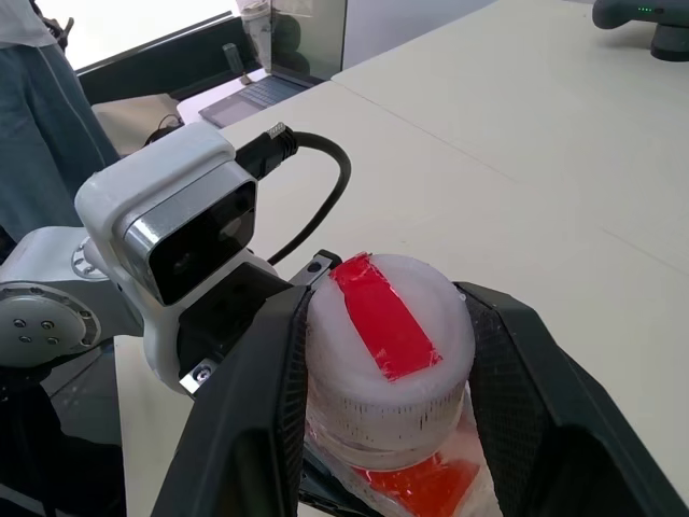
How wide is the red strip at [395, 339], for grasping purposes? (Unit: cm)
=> 1.1 centimeters
